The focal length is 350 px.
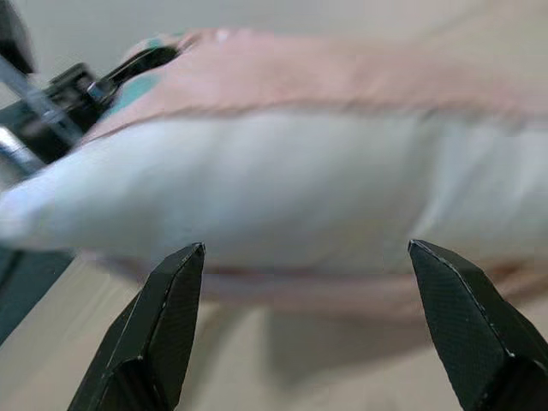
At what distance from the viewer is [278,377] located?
0.966ft

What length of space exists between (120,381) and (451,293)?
0.249 ft

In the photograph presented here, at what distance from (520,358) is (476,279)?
22 millimetres

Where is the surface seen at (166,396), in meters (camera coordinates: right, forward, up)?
(-0.022, 0.072, -0.041)

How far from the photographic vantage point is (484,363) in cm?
7.0

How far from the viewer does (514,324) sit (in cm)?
7.0

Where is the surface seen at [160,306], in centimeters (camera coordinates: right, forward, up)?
(-2.5, 7.5, -2.3)

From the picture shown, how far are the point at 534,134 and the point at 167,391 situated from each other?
0.197m

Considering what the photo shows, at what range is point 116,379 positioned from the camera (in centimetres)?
6.2

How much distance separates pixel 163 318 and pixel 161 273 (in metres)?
0.014

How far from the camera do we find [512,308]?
0.243 feet

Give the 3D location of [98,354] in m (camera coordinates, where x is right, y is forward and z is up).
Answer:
(-0.034, 0.067, -0.030)

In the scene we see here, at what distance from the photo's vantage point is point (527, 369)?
6.3 cm

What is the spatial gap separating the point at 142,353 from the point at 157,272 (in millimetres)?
24

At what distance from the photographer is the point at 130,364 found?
6.3 centimetres

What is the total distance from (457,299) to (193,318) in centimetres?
6.8

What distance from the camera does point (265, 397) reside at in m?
0.288

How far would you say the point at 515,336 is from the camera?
67 mm
